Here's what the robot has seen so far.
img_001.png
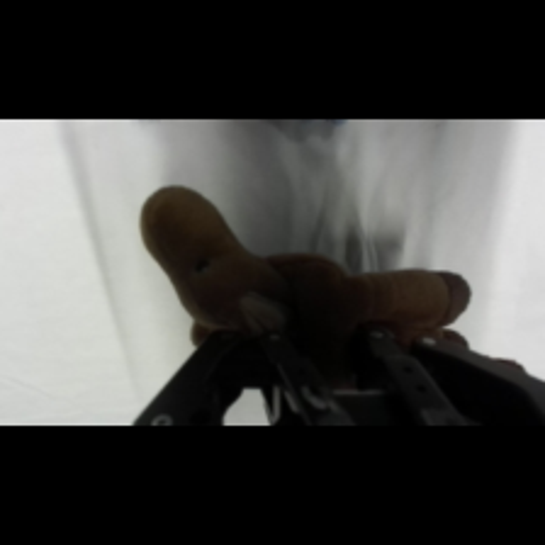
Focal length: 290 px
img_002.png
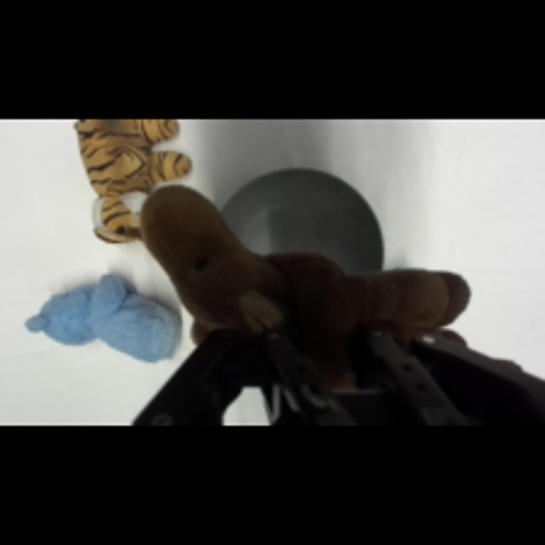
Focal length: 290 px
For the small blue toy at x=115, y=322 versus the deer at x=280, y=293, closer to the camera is the deer.
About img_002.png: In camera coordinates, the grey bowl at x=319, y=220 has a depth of 0.330 meters.
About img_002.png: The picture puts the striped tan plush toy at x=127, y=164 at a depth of 0.266 meters.
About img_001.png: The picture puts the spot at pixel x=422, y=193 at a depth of 0.204 meters.
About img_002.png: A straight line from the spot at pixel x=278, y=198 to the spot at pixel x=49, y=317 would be 0.267 meters long.
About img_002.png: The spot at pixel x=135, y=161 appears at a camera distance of 0.266 meters.
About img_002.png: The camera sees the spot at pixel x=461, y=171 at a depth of 0.338 meters.
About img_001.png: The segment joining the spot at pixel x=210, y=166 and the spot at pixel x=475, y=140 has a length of 0.175 meters.
